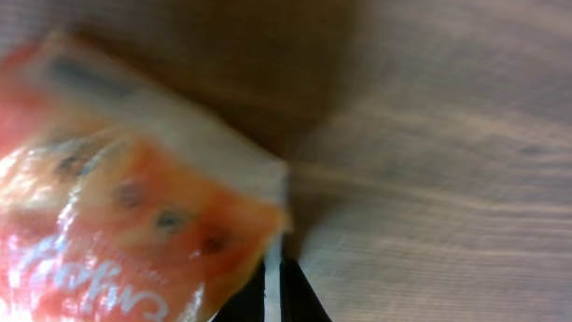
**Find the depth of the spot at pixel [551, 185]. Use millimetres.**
86 mm

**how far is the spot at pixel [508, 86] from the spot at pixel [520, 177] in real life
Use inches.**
1.2 in

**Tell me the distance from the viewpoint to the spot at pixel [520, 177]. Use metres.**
0.084 m

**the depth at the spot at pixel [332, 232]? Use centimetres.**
9.1 cm

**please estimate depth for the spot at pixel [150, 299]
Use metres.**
0.076 m

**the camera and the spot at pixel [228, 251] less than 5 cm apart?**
no

